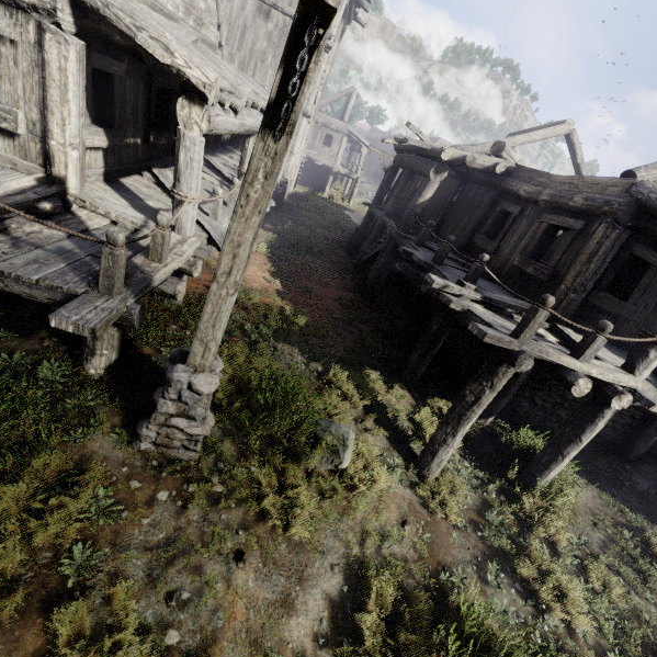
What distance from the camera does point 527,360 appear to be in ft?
17.0

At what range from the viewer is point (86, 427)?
13.5 ft

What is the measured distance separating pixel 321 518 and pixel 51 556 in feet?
9.81

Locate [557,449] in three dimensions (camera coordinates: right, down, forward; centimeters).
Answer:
(428, 224, 664)

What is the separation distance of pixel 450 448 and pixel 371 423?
145 centimetres

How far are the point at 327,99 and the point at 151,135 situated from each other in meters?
27.2

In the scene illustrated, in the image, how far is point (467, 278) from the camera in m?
7.38

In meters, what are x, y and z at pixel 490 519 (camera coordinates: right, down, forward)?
(2.84, 3.33, 6.24)

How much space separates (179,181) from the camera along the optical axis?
5.80 meters

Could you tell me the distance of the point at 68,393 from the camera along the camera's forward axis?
4.43 metres

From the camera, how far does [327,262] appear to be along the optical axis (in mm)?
14273

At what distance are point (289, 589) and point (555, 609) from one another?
3.92 m

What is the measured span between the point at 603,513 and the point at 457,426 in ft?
14.8

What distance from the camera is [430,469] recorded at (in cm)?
636

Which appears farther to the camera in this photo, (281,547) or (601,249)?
(601,249)

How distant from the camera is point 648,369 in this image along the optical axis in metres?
5.89

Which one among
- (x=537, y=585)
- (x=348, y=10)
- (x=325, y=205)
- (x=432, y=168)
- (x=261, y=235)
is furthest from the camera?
(x=325, y=205)

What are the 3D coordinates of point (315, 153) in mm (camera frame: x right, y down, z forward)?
(-1111, -14678, 28962)

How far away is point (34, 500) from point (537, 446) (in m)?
8.61

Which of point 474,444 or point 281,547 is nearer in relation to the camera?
point 281,547

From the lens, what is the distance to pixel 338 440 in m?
5.22

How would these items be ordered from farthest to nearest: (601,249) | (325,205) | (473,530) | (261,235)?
(325,205) > (261,235) > (601,249) > (473,530)

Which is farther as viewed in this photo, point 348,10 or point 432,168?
point 348,10
